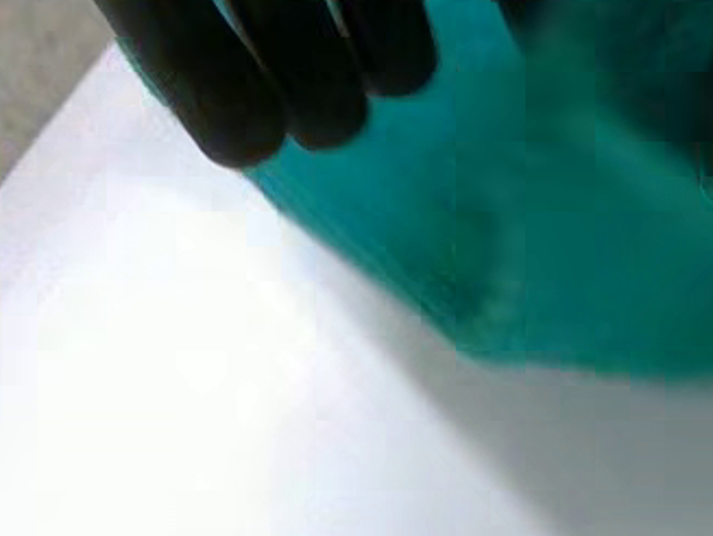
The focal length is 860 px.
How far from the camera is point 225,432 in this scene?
261 millimetres

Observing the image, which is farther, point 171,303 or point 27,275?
point 27,275

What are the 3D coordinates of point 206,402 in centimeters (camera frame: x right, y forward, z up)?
(-4.6, 27.8, -4.1)

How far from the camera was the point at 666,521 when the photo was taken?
15.0 centimetres

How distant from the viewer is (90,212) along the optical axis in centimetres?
45.0

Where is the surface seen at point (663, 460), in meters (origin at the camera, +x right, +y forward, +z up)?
(0.056, 0.154, -0.035)

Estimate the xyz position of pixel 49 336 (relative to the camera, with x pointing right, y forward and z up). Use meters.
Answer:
(-0.133, 0.397, -0.029)

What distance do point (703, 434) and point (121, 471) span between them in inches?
7.84

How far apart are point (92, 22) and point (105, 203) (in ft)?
0.641

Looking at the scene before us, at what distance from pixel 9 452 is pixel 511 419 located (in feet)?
0.816

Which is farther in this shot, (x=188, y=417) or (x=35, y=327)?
(x=35, y=327)

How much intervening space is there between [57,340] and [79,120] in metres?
0.212

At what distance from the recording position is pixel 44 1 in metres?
0.564

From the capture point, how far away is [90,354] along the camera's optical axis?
0.357m

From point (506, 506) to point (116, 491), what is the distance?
0.508 feet

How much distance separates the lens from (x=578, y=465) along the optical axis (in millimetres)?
166

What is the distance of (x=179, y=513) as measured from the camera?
256 millimetres

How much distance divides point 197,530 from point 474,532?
0.315ft

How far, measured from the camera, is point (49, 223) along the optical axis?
48.4 centimetres

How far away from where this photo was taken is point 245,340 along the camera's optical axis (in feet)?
0.922
